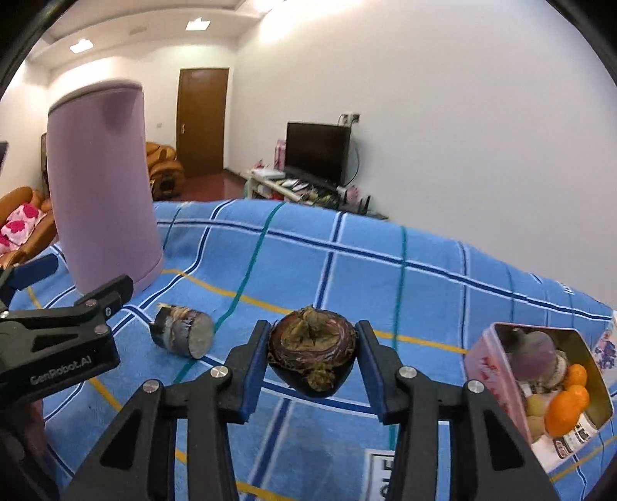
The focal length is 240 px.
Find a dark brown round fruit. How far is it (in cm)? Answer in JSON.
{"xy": [311, 353], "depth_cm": 9.5}
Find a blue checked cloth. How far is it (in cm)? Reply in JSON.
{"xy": [385, 277], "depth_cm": 23.5}
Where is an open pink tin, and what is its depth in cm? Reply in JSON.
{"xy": [486, 358], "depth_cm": 14.9}
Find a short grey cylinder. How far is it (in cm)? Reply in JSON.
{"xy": [183, 335], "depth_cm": 14.2}
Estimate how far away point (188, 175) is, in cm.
356.6
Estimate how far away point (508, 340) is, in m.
0.17
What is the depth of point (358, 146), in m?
1.51
